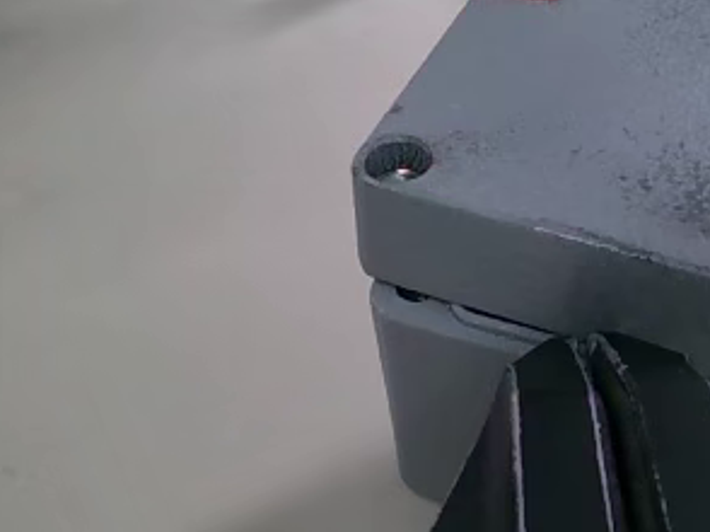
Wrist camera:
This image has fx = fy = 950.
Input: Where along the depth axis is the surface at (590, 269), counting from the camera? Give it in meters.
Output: 0.089
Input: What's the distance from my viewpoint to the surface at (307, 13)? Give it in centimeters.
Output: 22.7
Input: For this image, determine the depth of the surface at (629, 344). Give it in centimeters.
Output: 9.1
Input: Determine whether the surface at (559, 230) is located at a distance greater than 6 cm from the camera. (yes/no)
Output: yes
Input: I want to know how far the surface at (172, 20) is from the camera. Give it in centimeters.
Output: 22.9
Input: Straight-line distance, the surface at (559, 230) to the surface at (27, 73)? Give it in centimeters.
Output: 16.1
